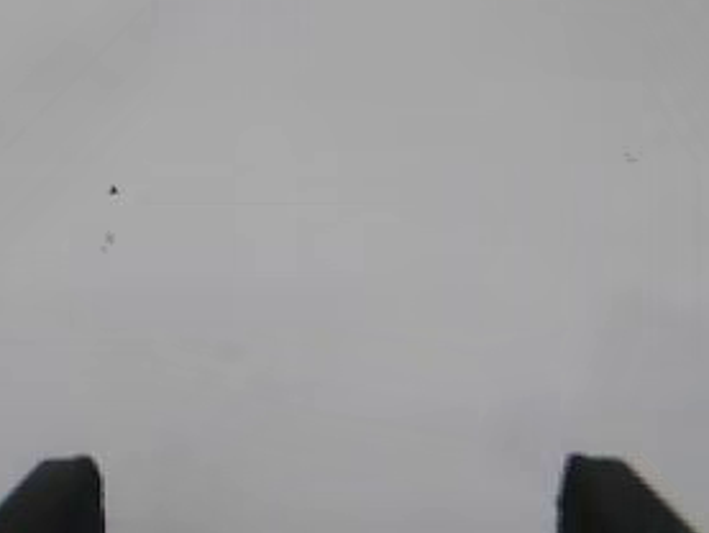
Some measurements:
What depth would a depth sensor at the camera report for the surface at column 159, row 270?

41.7 cm

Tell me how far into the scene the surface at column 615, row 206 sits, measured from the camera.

42.9 cm

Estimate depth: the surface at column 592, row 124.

45.0 cm

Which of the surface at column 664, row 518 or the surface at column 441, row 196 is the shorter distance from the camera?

the surface at column 664, row 518

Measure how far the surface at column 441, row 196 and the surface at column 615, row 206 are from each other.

5.6 cm

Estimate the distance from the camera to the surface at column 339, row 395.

39.0 cm

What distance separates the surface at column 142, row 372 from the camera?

39.5 cm

